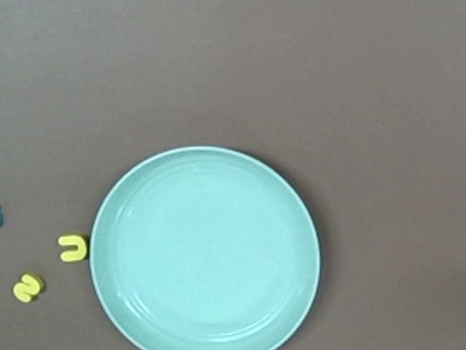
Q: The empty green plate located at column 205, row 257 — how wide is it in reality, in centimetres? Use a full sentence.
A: To fit around the empty green plate located at column 205, row 257, the fingers should spread 20 cm.
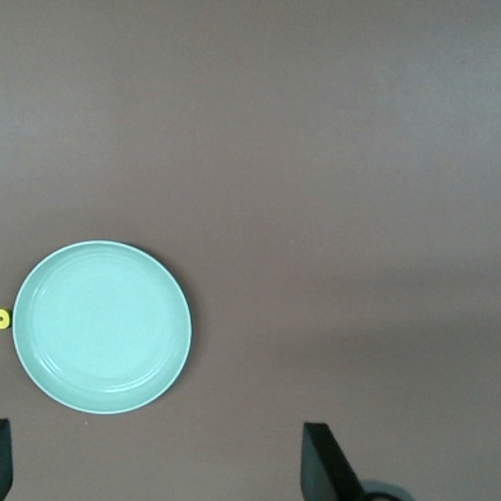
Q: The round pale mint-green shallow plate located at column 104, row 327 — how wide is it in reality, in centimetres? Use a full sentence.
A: To fit around the round pale mint-green shallow plate located at column 104, row 327, the fingers should spread 20 cm.
